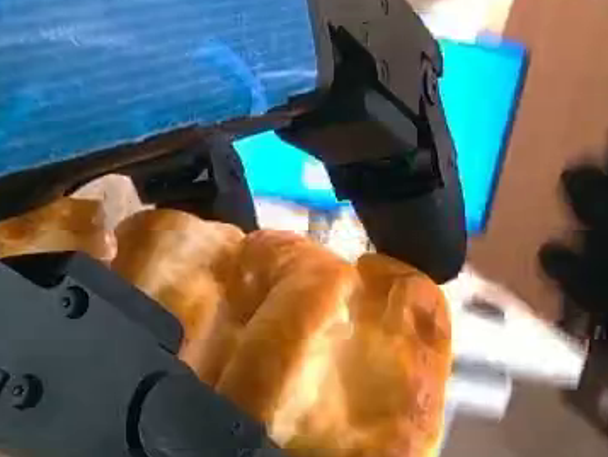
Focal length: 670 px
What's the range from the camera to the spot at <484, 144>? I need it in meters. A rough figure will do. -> 1.3 metres
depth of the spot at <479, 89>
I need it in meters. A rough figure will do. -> 1.3 metres
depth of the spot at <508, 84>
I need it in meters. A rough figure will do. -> 1.3 metres
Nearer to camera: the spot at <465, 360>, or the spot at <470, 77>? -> The spot at <465, 360>
